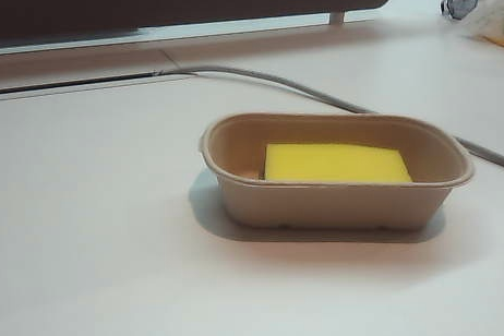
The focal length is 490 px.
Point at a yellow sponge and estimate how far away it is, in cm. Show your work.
Position in the image: (323, 163)
Endpoints: (265, 163), (404, 163)
Size in the image = 404 - 265 = 139 px
Actual size: about 10.4 cm
Distance = focal length * actual size / size in the image = 490 * 10.4 / 139 = 36.7 cm
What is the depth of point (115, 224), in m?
0.348
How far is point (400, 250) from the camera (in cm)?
33.7
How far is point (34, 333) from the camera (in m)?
0.267
